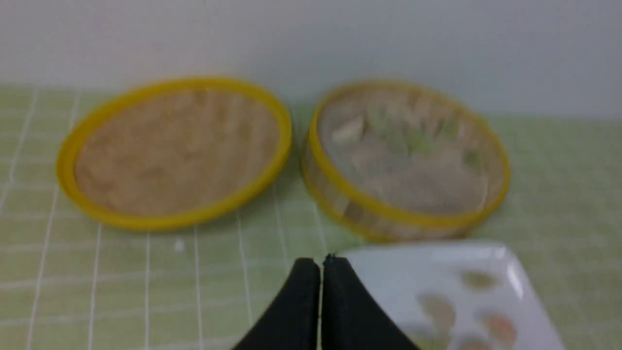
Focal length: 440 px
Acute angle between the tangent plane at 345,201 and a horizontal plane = 87°
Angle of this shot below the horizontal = 50°
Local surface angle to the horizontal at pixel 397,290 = 0°
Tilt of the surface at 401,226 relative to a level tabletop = 84°
